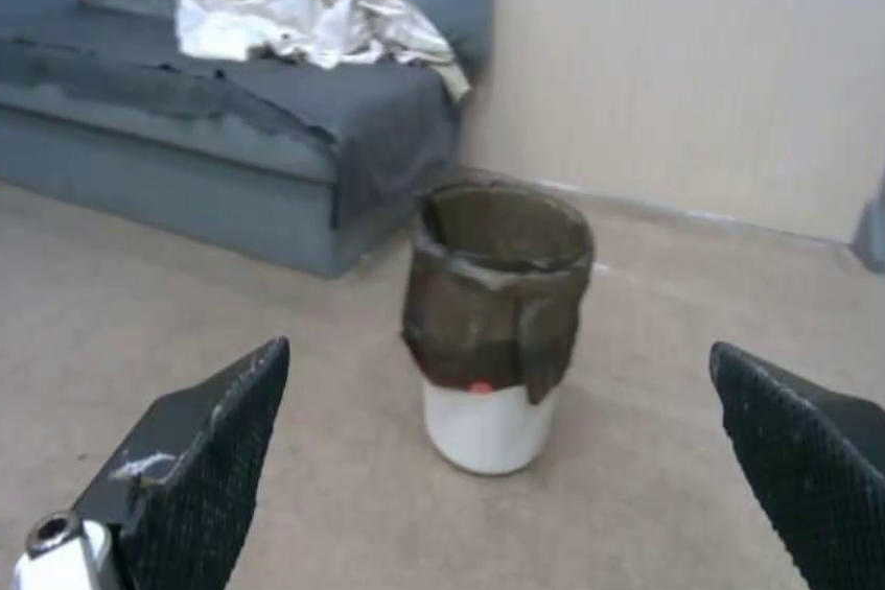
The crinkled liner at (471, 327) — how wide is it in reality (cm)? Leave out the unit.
21.0

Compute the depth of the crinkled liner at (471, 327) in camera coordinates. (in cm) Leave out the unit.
61.4

